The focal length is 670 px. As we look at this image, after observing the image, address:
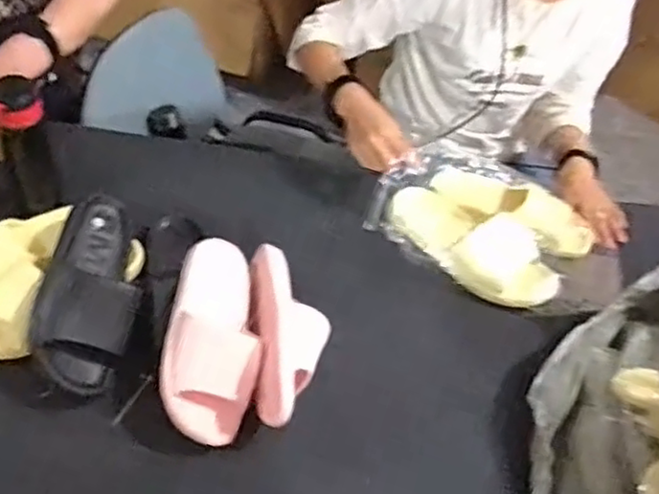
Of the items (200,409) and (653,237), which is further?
(653,237)

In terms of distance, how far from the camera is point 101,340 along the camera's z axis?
79.5 centimetres

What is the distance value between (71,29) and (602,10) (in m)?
0.855

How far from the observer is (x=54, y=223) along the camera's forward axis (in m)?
0.913

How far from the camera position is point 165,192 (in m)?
1.068

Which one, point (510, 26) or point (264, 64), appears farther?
point (264, 64)

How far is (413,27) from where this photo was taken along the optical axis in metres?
1.116

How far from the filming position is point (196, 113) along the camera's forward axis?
140.9cm

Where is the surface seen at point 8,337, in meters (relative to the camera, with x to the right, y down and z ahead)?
(-0.389, 0.110, 0.792)

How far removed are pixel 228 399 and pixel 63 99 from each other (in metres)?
0.820

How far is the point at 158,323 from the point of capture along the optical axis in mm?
821

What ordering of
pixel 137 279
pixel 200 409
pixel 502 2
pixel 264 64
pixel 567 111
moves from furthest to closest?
pixel 264 64
pixel 567 111
pixel 502 2
pixel 137 279
pixel 200 409

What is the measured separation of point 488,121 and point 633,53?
1606 mm

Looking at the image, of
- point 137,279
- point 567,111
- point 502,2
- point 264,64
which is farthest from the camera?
point 264,64

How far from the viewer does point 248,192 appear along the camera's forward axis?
1107 mm

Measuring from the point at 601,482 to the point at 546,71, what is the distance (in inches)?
29.07

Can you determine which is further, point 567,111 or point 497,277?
point 567,111

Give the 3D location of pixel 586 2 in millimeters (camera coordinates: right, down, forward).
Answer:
(422, -402, 1133)

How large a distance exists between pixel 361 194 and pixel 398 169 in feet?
0.469

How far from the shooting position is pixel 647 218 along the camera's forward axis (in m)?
1.167

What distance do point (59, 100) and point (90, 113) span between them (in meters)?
0.124

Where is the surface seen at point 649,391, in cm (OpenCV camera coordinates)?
(36.5, 16.5, 79.3)

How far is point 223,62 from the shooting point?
2.321 m
